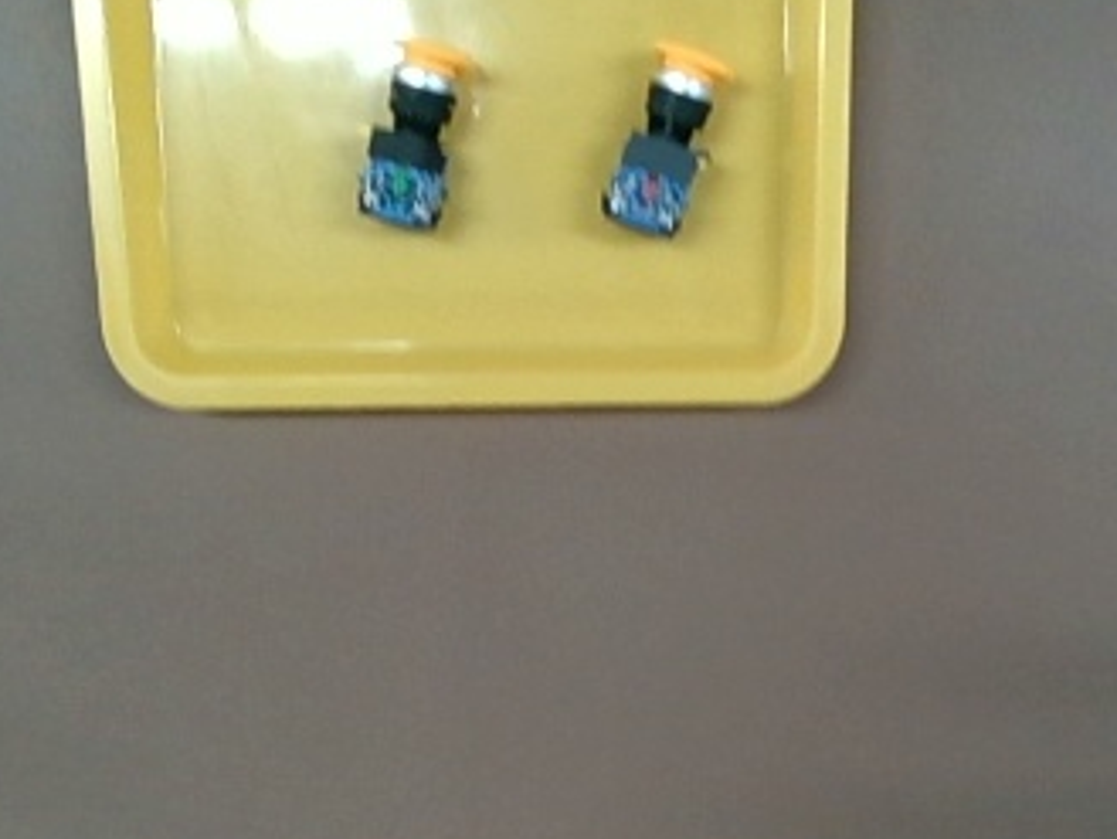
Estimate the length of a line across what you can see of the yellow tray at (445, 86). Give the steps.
Actual span: about 33.1 cm
Edges: (83, 86), (847, 86)
Span in pixels = 847 - 83 = 764 px
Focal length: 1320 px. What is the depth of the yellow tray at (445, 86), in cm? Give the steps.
Depth = focal length * actual span / span in pixels = 1320 * 33.1 / 764 = 57.2 cm
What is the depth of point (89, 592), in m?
0.642
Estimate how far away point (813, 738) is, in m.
0.659
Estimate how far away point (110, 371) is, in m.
0.619
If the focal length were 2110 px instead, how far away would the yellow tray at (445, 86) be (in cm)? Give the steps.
Depth = focal length * actual span / span in pixels = 2110 * 33.1 / 764 = 91.4 cm
